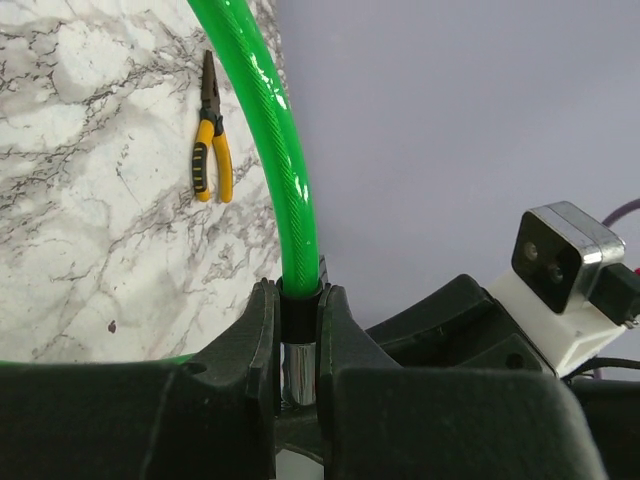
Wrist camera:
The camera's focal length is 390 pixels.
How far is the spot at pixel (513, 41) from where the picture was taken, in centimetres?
It's about 54.8 centimetres away.
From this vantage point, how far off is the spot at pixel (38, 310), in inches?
Roughly 9.8 inches from the viewpoint.
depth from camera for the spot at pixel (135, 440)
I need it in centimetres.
I'd say 3.0 centimetres.
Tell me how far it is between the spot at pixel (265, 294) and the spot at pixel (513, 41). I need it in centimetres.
I'd say 59.5 centimetres.
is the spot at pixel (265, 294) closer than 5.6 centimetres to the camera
No.
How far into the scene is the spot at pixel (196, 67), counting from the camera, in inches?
The depth is 16.0 inches.
